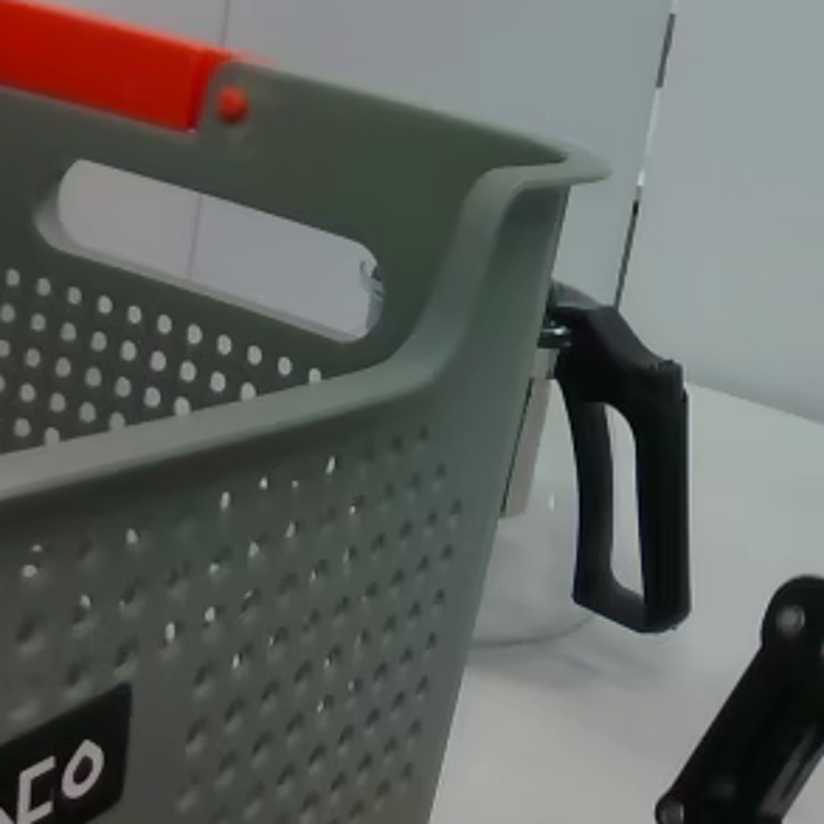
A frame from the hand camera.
Question: If the black handle at x=606, y=367 were pushed directly toward the centre of the photo, which way would it move in the image, right or left?
Answer: left

Question: Starting from the middle of the photo, should the arm slide left or right to avoid the big grey storage bin at x=74, y=493?
Answer: right

